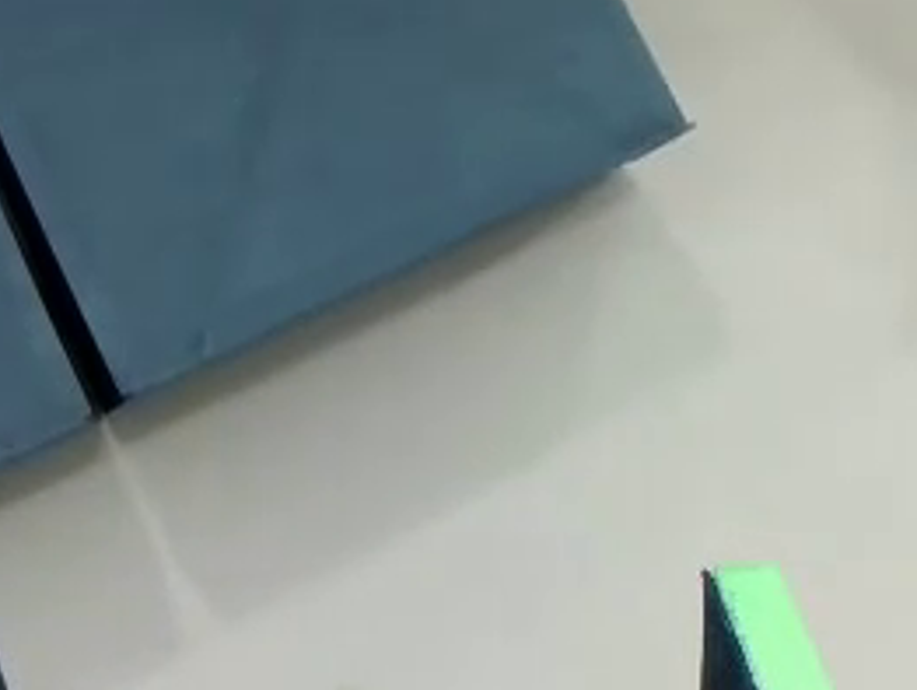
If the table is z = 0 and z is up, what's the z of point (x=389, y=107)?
71 mm.
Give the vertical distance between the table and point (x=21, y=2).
92 mm.
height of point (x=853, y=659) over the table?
0 mm.
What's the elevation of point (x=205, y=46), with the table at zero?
82 mm.
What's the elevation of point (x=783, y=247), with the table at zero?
0 mm.
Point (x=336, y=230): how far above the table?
65 mm.
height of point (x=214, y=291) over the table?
64 mm.
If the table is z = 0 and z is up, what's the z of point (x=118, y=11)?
88 mm.
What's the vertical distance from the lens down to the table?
420 mm.
